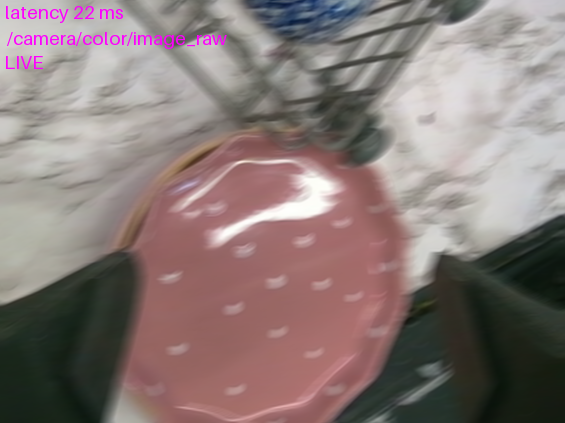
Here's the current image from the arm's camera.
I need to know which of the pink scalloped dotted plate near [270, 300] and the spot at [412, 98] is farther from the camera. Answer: spot at [412, 98]
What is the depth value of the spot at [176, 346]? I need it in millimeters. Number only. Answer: 301
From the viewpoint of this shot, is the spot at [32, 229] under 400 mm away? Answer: Yes.
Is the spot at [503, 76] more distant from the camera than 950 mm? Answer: No.
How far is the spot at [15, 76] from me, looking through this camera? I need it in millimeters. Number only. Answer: 268
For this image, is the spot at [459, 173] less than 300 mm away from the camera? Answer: No.
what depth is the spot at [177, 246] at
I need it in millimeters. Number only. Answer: 292
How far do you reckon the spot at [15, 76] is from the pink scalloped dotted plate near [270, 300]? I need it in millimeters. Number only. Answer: 189
